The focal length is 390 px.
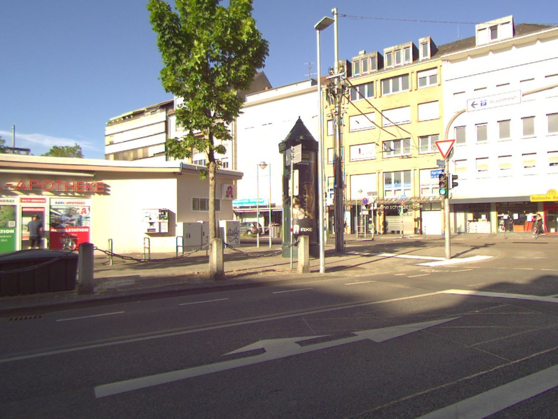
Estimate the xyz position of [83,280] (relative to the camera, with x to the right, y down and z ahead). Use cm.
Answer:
(-406, 141, 817)

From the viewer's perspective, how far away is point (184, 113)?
9.86 meters

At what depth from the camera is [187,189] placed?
18.8m

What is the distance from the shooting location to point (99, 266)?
41.5ft

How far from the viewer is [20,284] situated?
26.4ft

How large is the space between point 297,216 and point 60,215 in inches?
403

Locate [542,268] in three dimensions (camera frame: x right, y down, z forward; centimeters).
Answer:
(759, 162, 1100)

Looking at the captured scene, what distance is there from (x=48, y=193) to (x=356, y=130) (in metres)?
32.2

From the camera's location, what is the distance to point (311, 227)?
49.7 ft

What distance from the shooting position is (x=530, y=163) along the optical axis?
32820 mm

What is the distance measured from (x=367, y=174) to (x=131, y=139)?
4221 cm

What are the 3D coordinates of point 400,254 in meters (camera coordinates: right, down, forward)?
(4.90, 1.74, 15.55)

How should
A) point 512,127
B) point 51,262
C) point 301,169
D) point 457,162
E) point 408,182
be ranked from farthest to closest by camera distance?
point 408,182 → point 457,162 → point 512,127 → point 301,169 → point 51,262

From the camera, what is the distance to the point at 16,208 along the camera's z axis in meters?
16.1

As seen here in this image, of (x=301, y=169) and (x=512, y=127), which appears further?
(x=512, y=127)

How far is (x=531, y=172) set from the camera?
32567 millimetres

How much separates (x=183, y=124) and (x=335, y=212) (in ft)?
30.8

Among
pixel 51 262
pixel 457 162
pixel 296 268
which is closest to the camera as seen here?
pixel 51 262

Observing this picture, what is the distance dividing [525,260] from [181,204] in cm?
1419

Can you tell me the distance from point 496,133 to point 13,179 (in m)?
35.9

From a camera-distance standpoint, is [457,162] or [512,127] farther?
[457,162]

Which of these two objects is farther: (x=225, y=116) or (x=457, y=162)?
(x=457, y=162)

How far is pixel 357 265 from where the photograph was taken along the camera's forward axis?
12.5m
